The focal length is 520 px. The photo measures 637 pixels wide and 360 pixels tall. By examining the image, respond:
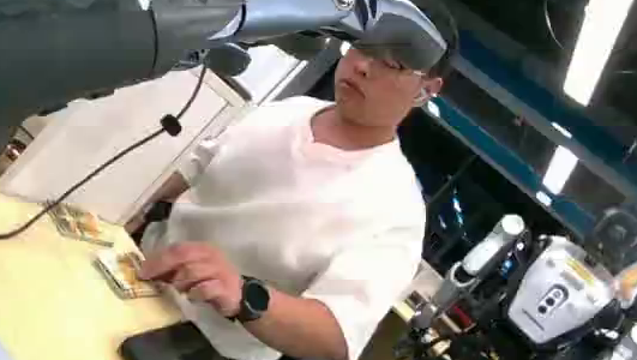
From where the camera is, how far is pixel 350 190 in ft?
2.62

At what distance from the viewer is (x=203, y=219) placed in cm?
84.6

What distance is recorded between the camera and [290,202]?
80.2 centimetres

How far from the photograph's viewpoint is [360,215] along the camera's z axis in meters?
0.79

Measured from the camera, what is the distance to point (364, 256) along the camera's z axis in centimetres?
77.4
